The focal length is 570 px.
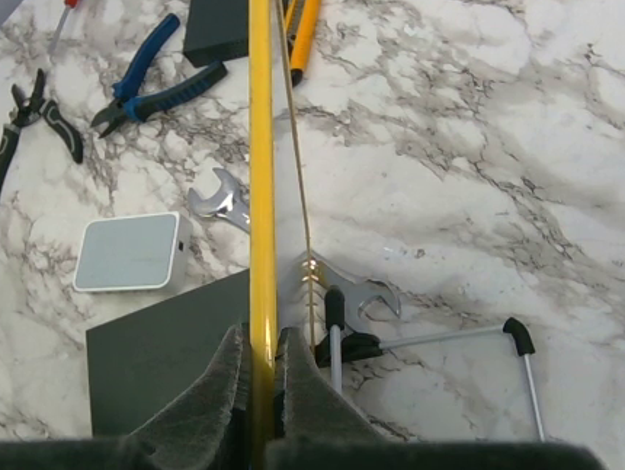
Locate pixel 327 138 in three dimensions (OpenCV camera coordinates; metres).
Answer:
(0.013, -0.082, 0.494)

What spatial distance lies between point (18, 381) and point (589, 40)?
22.27 inches

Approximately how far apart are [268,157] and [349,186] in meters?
0.326

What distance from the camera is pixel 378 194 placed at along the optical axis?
45.7 centimetres

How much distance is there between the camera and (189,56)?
22.26 inches

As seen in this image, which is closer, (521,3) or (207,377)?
(207,377)

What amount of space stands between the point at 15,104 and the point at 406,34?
46.3cm

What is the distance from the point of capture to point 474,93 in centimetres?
46.3

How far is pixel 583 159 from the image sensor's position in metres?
0.413

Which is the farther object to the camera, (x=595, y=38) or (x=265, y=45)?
(x=595, y=38)

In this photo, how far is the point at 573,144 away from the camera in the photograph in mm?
420

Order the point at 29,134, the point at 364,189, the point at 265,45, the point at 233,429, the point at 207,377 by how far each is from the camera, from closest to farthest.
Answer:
the point at 233,429 < the point at 207,377 < the point at 265,45 < the point at 364,189 < the point at 29,134

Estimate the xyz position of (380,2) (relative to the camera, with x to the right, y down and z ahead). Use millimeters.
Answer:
(62, -213, 534)

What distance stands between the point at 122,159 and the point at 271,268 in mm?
480

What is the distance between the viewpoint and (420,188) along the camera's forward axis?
1.467 feet

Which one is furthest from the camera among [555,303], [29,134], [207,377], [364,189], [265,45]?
[29,134]

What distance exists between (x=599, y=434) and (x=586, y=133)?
0.691 feet

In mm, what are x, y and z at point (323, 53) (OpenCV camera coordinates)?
(10, -167, 534)

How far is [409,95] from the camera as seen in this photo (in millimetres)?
484

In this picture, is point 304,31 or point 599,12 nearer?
point 599,12

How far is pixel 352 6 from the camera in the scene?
1.784 ft

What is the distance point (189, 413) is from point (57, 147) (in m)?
0.599

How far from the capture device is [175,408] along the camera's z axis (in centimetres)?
8.9
